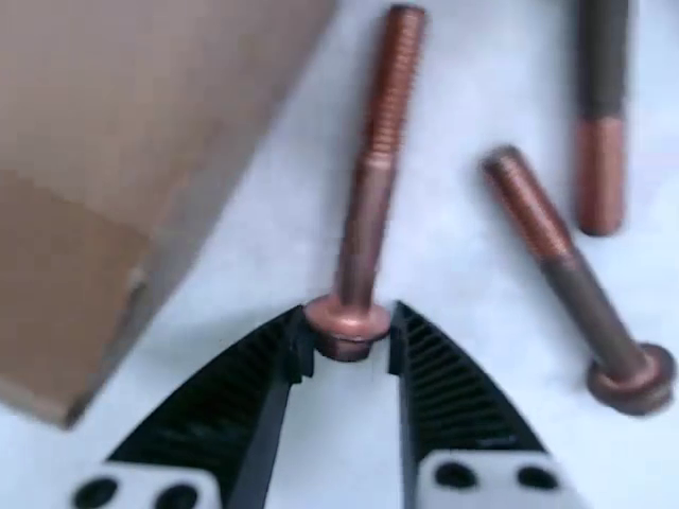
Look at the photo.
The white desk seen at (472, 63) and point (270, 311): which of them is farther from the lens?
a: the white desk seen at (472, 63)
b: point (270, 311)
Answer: b
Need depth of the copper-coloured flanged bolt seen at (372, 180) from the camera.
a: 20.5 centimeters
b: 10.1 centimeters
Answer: b
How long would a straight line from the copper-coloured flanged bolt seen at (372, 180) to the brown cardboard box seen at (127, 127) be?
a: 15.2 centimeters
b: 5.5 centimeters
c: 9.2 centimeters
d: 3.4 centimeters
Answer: b
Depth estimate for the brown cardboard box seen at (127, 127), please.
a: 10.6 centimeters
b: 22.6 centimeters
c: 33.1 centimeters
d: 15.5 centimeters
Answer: a
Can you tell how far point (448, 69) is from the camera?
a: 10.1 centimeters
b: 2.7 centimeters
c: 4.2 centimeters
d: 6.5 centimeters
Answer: a
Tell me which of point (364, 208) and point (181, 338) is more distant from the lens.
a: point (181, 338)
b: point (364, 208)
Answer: a
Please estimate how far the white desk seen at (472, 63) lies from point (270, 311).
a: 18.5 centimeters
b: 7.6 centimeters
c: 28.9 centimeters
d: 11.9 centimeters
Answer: b
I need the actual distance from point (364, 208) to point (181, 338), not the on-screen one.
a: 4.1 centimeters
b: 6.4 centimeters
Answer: b
